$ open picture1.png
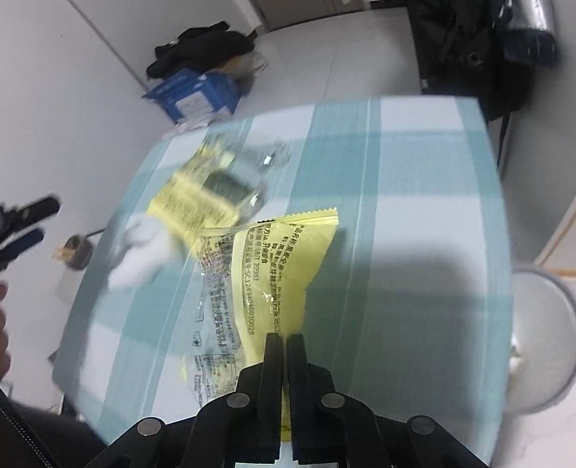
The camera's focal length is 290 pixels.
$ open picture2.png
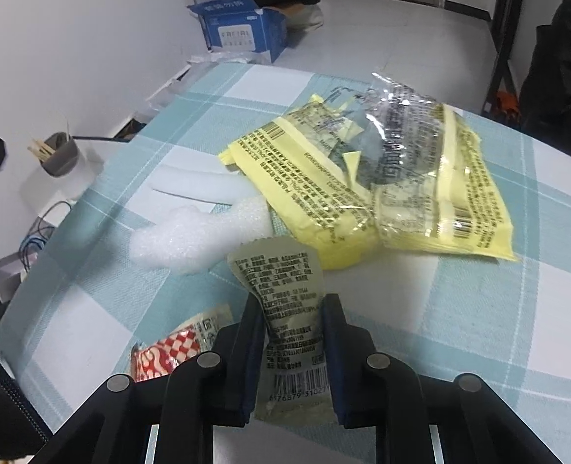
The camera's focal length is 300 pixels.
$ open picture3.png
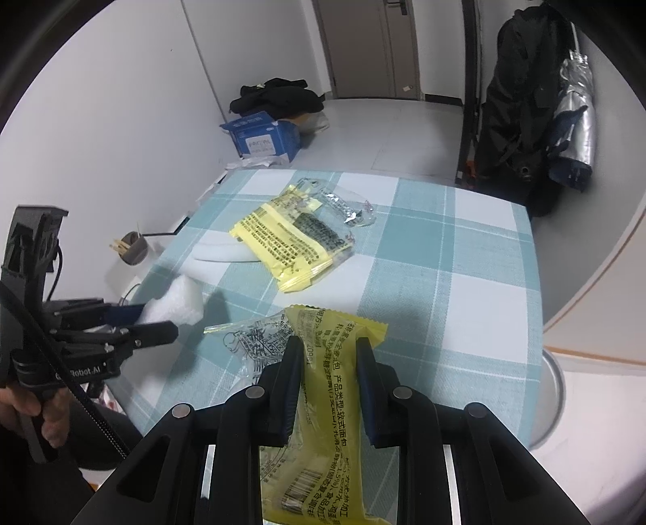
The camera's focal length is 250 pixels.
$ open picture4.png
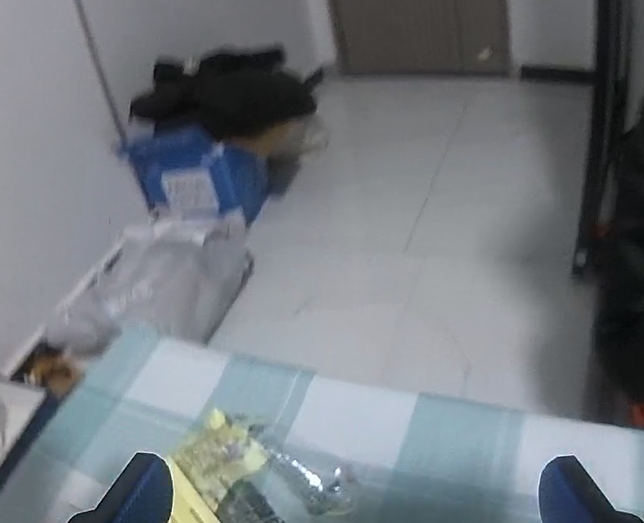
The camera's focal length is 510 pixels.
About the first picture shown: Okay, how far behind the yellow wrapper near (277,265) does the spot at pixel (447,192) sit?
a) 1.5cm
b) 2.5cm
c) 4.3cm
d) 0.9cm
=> c
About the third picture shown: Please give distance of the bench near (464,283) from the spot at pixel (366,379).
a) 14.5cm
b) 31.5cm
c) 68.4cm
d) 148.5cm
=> a
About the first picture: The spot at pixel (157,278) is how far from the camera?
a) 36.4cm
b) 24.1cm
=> b
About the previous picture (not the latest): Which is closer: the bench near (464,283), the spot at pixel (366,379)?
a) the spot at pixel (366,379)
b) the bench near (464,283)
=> a
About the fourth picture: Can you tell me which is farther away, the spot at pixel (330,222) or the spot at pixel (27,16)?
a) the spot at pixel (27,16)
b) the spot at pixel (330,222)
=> b
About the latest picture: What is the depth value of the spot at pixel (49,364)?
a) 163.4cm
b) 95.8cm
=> b
